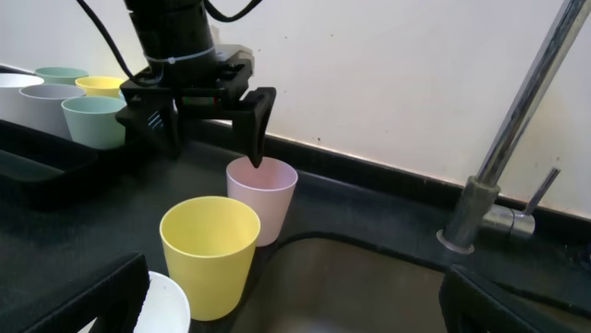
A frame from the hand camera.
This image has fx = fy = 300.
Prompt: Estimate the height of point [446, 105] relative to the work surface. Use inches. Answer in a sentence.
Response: Measured up from the work surface, point [446, 105] is at 6.1 inches.

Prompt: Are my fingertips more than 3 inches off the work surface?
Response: yes

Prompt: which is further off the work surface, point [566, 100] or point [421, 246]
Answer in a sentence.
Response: The one that's higher is point [566, 100].

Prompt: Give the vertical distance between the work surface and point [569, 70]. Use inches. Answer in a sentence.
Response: Relative to the work surface, the height of point [569, 70] is 9.0 inches.

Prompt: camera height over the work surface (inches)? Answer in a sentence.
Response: The lens's height over the work surface is 9.6 inches.

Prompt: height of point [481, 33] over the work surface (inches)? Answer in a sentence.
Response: Point [481, 33] is 10.0 inches above the work surface.

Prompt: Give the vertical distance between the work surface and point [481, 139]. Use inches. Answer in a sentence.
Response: Point [481, 139] is 4.6 inches above the work surface.

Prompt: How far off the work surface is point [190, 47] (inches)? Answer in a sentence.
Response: Point [190, 47] is 8.1 inches above the work surface.

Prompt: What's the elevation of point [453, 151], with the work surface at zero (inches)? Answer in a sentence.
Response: Point [453, 151] is 3.6 inches above the work surface.

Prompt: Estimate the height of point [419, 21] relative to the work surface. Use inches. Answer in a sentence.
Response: Point [419, 21] is 10.0 inches above the work surface.

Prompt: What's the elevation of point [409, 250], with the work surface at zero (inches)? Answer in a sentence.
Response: Measured up from the work surface, point [409, 250] is at 0.0 inches.

